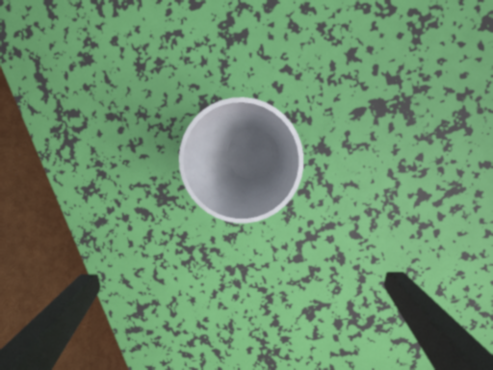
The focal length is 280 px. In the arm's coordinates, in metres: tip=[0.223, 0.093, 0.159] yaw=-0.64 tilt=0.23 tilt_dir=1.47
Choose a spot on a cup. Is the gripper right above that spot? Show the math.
Cup: pixel (241, 160)
Spot straight below the gripper: (258, 217)
Offset right in the picture ≈ -0.025 m
Offset up in the picture ≈ 0.031 m
Picture right, in the arm's axes = (cos(yaw), sin(yaw)) = (cos(-0.64), sin(-0.64)) = (0.802, -0.597)
Picture up, in the arm's axes = (-sin(yaw), cos(yaw)) = (0.597, 0.802)
Move = offset right · picture right + offset up · picture up = -0.025 · (0.802, -0.597) + 0.031 · (0.597, 0.802) = (-0.002, 0.040) m
Target = tip + move = (0.223, 0.093) + (-0.002, 0.040) = (0.221, 0.133) m
Length of the move = √((-0.002)² + 0.040²) = 0.040 m
Lined up (within 0.02 m)? 0.040 ≥ 0.02, so no
